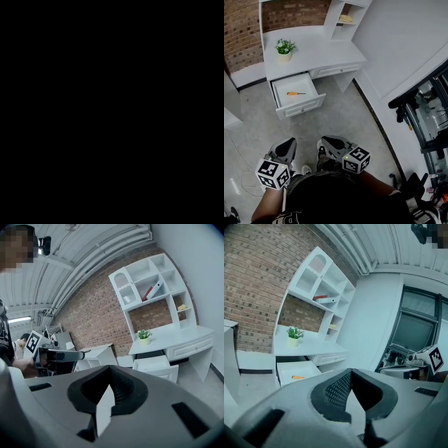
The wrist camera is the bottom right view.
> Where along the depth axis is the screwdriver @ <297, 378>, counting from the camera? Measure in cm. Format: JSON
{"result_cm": 57.2}
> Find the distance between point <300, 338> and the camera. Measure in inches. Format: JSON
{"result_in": 37.0}
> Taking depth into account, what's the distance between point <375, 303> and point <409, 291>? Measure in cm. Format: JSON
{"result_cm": 105.6}
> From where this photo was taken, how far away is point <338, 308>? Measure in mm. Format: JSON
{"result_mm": 1395}
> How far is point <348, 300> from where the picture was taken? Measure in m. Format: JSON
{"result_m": 1.265}
